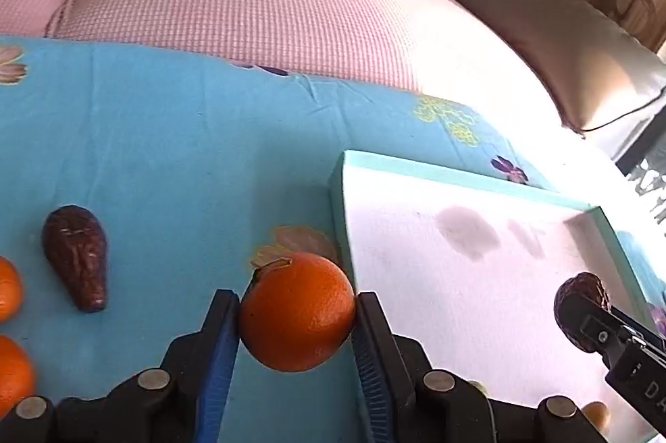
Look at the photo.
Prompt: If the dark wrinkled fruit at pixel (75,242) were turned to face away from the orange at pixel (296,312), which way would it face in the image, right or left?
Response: Left

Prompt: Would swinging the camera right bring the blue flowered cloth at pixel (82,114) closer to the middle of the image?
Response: No

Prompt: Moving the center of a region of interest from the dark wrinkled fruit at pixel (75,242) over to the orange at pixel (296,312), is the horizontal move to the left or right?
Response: Right

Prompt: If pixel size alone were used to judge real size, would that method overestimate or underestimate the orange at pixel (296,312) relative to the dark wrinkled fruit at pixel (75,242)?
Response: Overestimate

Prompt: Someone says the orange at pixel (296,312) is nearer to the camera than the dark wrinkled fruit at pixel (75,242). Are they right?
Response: Yes

